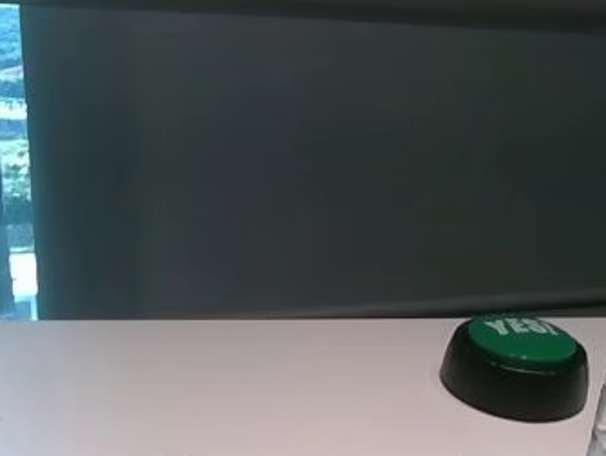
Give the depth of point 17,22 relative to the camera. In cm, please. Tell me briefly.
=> 85.0 centimeters.
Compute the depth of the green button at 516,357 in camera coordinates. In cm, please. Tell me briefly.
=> Estimated at 39.8 centimeters.
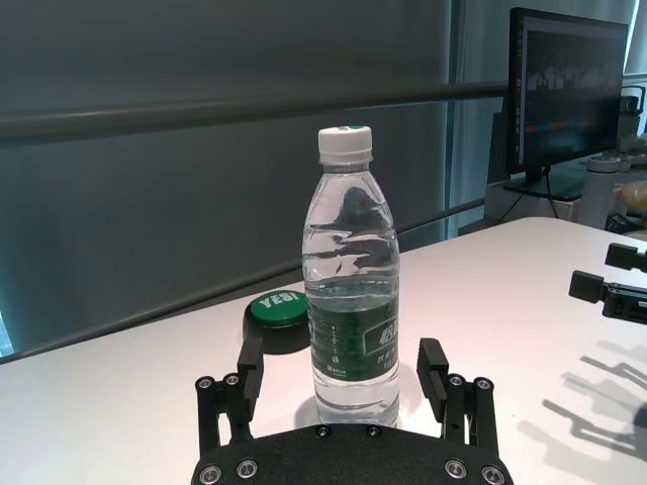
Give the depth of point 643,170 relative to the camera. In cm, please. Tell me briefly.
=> 113.7 centimeters.
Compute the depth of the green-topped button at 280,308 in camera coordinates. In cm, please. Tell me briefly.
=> Estimated at 41.6 centimeters.
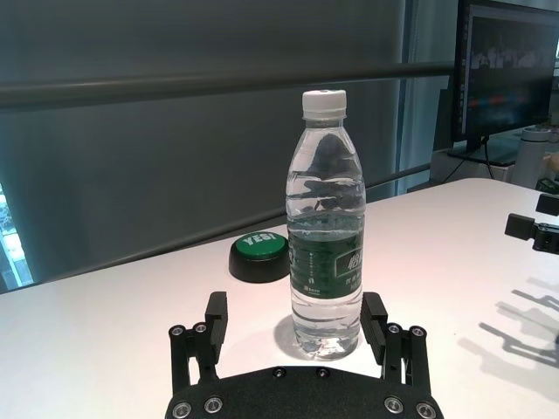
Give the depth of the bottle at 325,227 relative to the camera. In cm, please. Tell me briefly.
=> 25.6 centimeters.
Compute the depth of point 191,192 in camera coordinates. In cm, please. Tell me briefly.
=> Estimated at 100.7 centimeters.
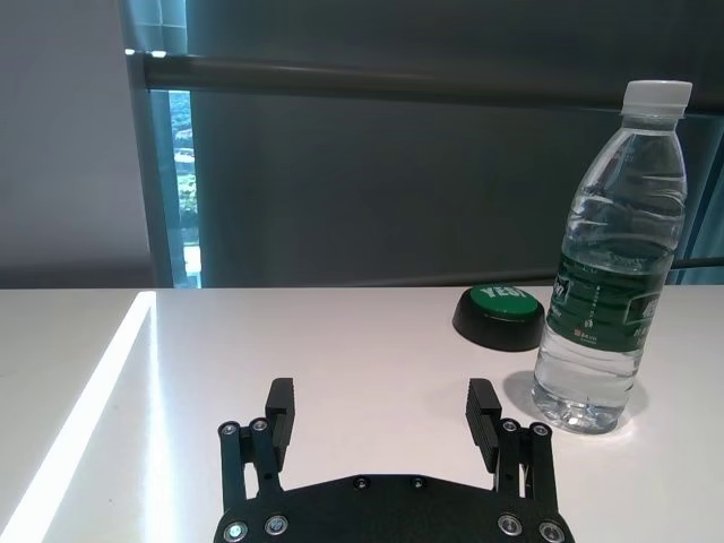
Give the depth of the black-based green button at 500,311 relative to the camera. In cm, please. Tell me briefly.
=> 40.3 centimeters.
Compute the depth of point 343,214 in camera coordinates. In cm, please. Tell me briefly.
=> Estimated at 98.6 centimeters.
